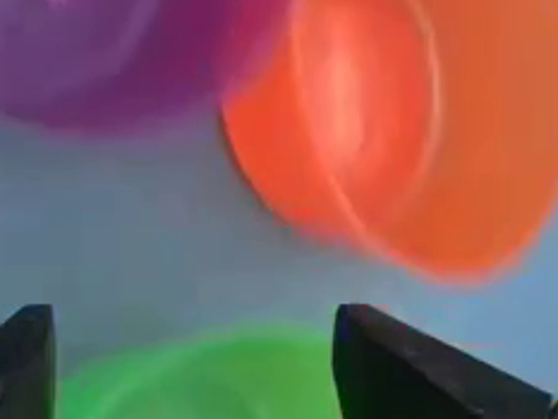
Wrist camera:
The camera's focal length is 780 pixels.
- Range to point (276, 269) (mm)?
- I'd say 245 mm.
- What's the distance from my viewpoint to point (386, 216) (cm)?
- 26.3 cm, roughly.
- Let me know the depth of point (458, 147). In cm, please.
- It's roughly 28.0 cm from the lens.
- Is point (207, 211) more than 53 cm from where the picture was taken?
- Nope
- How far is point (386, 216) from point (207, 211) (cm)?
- About 6.5 cm apart.
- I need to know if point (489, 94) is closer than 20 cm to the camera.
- Nope
